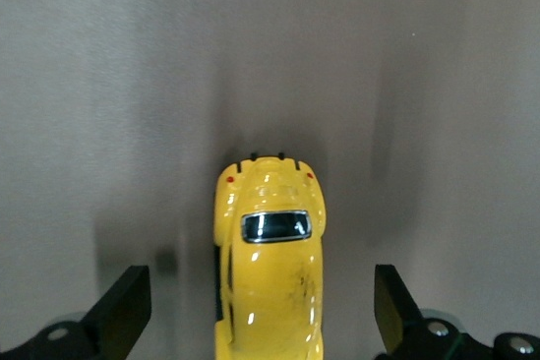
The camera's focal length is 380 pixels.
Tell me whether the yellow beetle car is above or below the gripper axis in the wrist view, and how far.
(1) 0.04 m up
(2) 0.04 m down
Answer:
1
